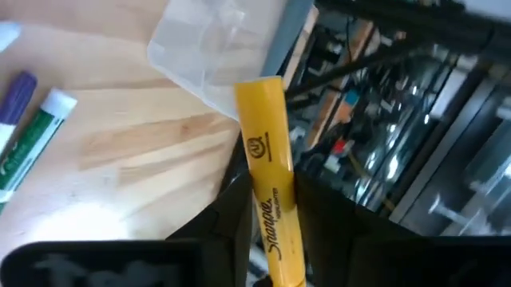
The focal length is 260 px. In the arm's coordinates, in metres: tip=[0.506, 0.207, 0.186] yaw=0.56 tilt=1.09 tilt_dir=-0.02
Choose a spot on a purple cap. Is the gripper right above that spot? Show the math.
Purple cap: at (21, 88)
Spot straight below the gripper: (32, 54)
Error right in the image ≈ -0.020 m
Error up in the image ≈ -0.012 m
Image right, in the arm's axes = (cos(yaw), sin(yaw)) = (cos(0.56), sin(0.56)) = (0.847, 0.531)
Image up, in the arm's axes = (-sin(yaw), cos(yaw)) = (-0.531, 0.847)
Move = error right × image right + error up × image up = -0.020 × (0.847, 0.531) + (-0.012) × (-0.531, 0.847) = (-0.011, -0.021) m
New position = tip + move = (0.506, 0.207) + (-0.011, -0.021) = (0.495, 0.186) m
Length of the move = √((-0.011)² + (-0.021)²) = 0.024 m
Lined up (within 0.02 m)? 0.024 ≥ 0.02, so no
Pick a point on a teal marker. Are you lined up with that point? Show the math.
Teal marker: at (59, 104)
Spot straight below the gripper: (32, 54)
Error right in the image ≈ -0.008 m, after correcting for the viewing angle (in raw pixels, the point is right of the landing spot)
Error up in the image ≈ -0.032 m
Image right, in the arm's axes = (cos(yaw), sin(yaw)) = (cos(0.56), sin(0.56)) = (0.847, 0.531)
Image up, in the arm's axes = (-sin(yaw), cos(yaw)) = (-0.531, 0.847)
Move = error right × image right + error up × image up = -0.008 × (0.847, 0.531) + (-0.032) × (-0.531, 0.847) = (0.010, -0.031) m
New position = tip + move = (0.506, 0.207) + (0.010, -0.031) = (0.516, 0.176) m
Length of the move = √(0.010² + (-0.031)²) = 0.033 m
Lined up (within 0.02 m)? 0.033 ≥ 0.02, so no
